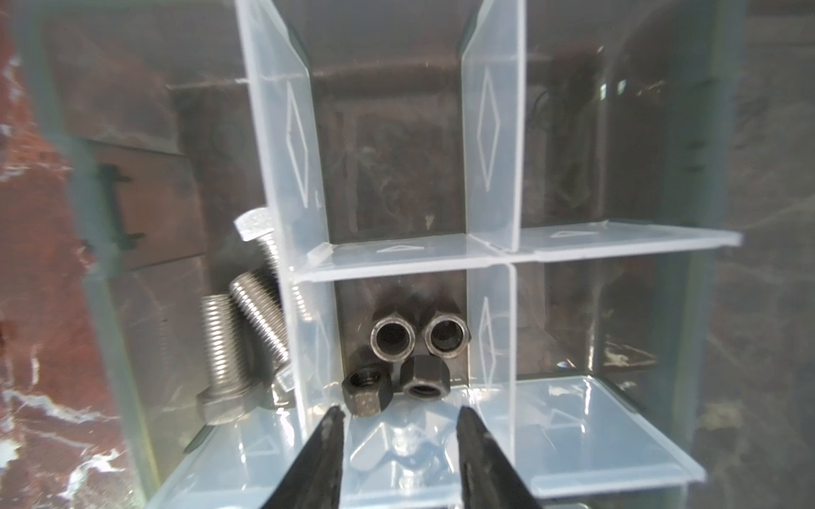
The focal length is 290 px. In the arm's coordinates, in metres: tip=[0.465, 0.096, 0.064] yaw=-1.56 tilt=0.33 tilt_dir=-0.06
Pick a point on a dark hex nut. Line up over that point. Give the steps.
Dark hex nut: at (425, 372)
Going straight down, the gripper lands at: (399, 362)
Error right in the image ≈ 0.011 m
Error up in the image ≈ -0.002 m
Image right, in the arm's axes = (cos(yaw), sin(yaw)) = (cos(-1.56), sin(-1.56)) = (0.011, -1.000)
Image up, in the arm's axes = (-sin(yaw), cos(yaw)) = (1.000, 0.011)
Move = error right × image right + error up × image up = 0.011 × (0.011, -1.000) + (-0.002) × (1.000, 0.011) = (-0.002, -0.011) m
Goal = tip + move = (0.465, 0.096) + (-0.002, -0.011) = (0.463, 0.085) m
Distance to move = √((-0.002)² + (-0.011)²) = 0.011 m
Lined up before the move (within 0.02 m)? 0.011 < 0.02, so yes
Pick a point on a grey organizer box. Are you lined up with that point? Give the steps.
Grey organizer box: at (592, 448)
Going straight down, the gripper lands at: (399, 362)
Error right in the image ≈ 0.071 m
Error up in the image ≈ -0.017 m
Image right, in the arm's axes = (cos(yaw), sin(yaw)) = (cos(-1.56), sin(-1.56)) = (0.011, -1.000)
Image up, in the arm's axes = (-sin(yaw), cos(yaw)) = (1.000, 0.011)
Move = error right × image right + error up × image up = 0.071 × (0.011, -1.000) + (-0.017) × (1.000, 0.011) = (-0.016, -0.071) m
Goal = tip + move = (0.465, 0.096) + (-0.016, -0.071) = (0.449, 0.025) m
Distance to move = √((-0.016)² + (-0.071)²) = 0.073 m
Lined up (within 0.02 m)? 0.073 ≥ 0.02, so no
